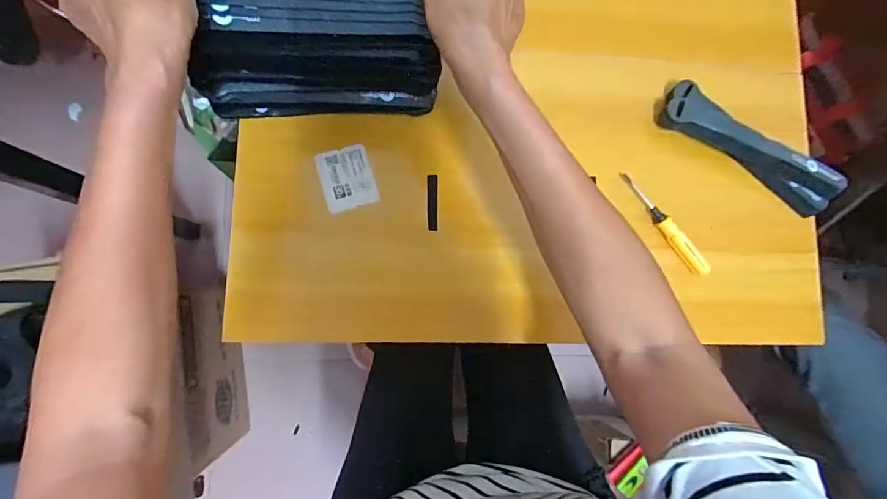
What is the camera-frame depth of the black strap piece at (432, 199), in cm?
42.8
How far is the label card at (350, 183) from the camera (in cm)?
42.0
